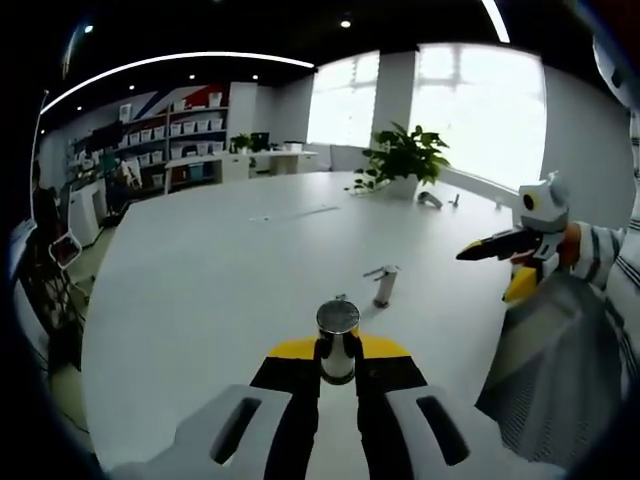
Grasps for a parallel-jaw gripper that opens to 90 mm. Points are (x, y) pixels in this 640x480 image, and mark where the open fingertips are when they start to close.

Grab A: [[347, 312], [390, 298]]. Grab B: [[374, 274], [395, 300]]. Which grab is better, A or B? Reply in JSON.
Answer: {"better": "B", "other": "misses"}

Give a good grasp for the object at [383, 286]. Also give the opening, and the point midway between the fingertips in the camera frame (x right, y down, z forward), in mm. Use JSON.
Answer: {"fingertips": [[372, 283], [399, 290]], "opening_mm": 41, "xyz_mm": [74, 60, 293]}

